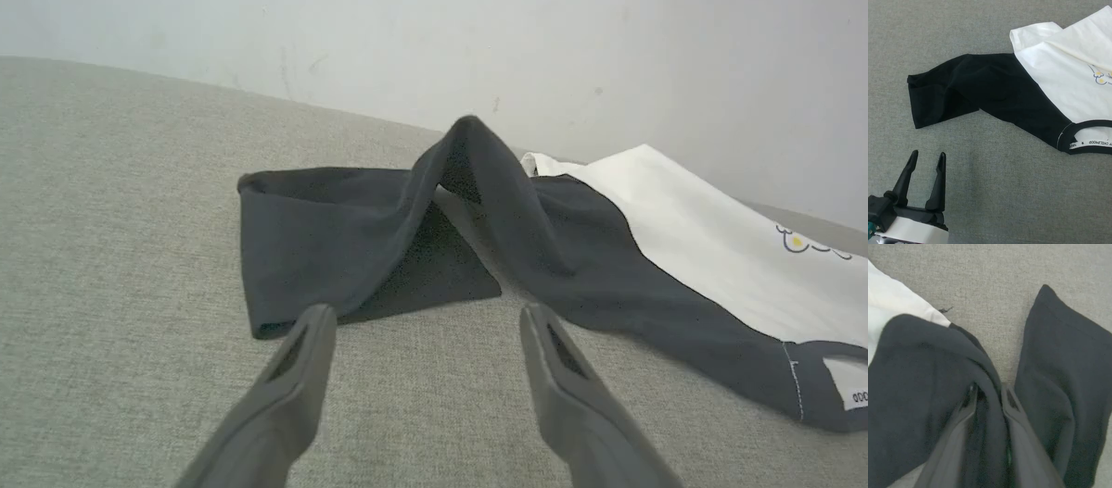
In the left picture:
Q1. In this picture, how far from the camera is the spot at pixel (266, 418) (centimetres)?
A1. 7.1cm

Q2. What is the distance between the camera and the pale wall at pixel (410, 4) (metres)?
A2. 0.510m

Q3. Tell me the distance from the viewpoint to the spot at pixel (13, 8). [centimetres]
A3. 48.6cm

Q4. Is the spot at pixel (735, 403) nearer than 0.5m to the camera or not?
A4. yes

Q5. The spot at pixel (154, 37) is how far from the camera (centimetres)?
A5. 51.5cm

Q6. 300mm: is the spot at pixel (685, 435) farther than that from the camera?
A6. no

